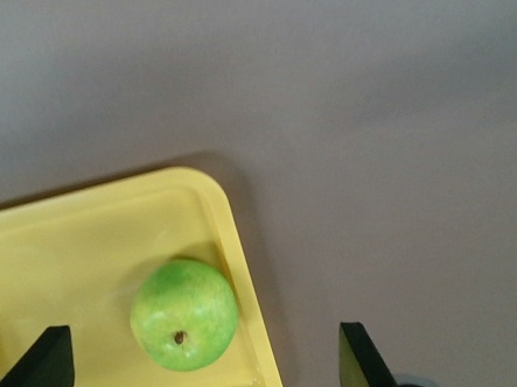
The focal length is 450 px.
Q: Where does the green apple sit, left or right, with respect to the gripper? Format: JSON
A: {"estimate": "left"}
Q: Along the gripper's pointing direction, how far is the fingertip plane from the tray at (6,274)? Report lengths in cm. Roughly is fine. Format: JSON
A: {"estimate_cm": 22}
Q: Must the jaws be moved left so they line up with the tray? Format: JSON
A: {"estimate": true}
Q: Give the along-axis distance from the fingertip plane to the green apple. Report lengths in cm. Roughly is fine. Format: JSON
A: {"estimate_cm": 15}
